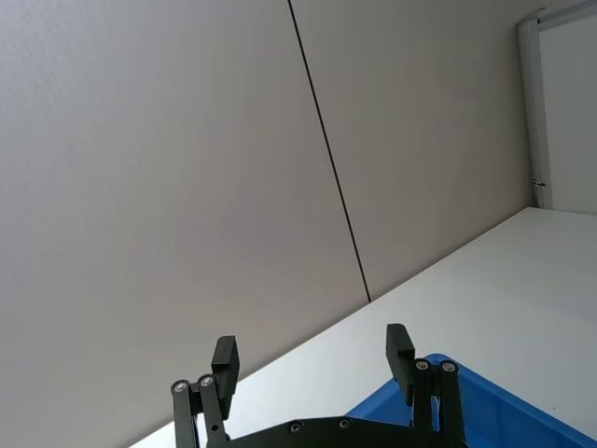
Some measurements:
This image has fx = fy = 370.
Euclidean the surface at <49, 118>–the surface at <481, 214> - 703 millimeters
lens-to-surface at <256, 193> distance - 497 millimeters
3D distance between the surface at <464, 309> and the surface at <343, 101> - 344 millimeters
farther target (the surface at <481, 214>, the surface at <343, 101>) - the surface at <481, 214>
